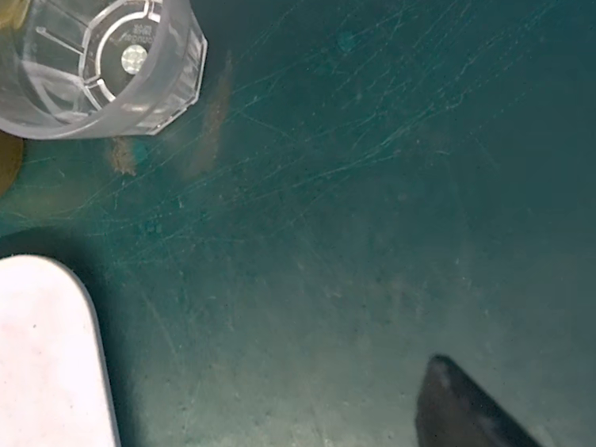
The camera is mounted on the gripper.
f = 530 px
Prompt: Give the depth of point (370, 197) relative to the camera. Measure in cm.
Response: About 23.8 cm.

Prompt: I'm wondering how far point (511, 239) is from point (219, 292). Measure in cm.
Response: About 11.6 cm.

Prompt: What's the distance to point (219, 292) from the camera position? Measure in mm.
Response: About 243 mm.

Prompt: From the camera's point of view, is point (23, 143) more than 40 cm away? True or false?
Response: False.

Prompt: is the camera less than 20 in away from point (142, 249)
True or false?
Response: True.

